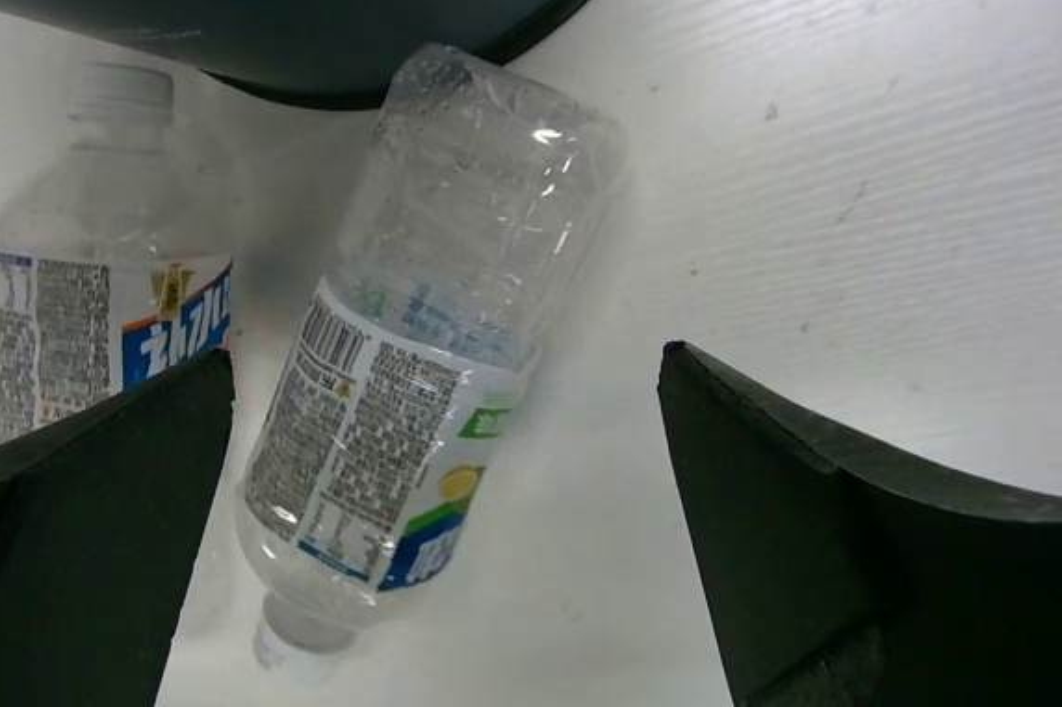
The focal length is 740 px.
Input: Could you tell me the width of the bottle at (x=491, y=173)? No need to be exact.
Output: approx. 2 inches
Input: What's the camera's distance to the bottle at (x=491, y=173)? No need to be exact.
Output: approx. 7 inches
